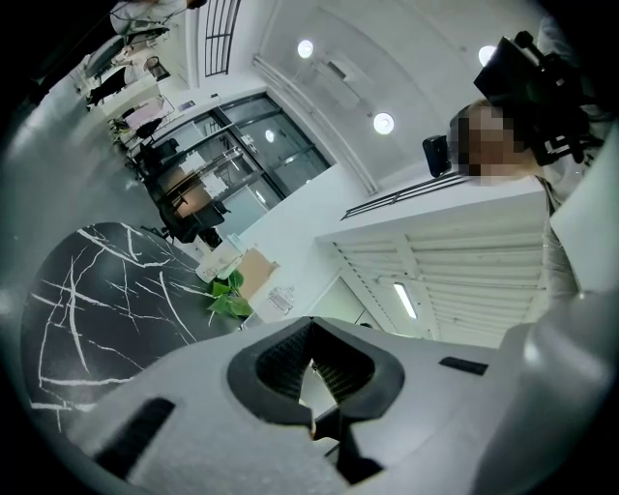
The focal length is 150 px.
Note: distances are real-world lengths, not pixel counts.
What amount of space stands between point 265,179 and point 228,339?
3.989 meters

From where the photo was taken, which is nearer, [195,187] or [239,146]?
[195,187]

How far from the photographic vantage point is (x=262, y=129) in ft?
11.106

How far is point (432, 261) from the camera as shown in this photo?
6.152ft

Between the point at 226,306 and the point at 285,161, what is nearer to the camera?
the point at 226,306

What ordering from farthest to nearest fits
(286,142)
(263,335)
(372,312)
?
(372,312), (286,142), (263,335)

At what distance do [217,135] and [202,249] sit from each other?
9.851 ft

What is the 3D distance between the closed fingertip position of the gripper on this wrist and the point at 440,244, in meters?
2.350

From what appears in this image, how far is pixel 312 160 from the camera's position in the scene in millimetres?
4013

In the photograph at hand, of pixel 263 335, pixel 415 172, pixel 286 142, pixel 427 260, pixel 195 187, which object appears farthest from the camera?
pixel 286 142

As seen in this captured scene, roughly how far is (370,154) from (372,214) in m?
2.667

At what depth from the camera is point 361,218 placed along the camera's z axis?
2583 millimetres

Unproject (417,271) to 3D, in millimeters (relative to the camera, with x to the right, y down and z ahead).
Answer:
(1814, 422, 2122)

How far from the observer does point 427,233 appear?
1701 millimetres

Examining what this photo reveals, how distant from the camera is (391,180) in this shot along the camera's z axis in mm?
3665

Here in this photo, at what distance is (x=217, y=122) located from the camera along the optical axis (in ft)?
9.027

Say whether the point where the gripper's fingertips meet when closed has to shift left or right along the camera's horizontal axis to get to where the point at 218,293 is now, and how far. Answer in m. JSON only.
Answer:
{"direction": "left", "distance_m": 0.279}

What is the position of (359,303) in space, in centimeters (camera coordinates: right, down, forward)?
(151.7, 174.6, 417.7)

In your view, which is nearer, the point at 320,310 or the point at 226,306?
the point at 226,306

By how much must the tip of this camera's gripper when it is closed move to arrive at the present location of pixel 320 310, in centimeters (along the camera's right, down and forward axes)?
(27.4, 162.3, 347.7)

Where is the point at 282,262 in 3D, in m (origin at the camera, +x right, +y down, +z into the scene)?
(-0.602, 0.366, 3.228)

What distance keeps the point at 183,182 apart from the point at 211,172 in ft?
2.263

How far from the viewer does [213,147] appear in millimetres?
2837

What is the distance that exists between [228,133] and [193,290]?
4420 mm

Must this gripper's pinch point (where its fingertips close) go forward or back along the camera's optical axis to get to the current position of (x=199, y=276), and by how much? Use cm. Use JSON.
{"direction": "forward", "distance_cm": 30.2}

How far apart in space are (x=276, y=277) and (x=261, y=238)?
92.9 cm

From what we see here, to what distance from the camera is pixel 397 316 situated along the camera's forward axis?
12.443ft
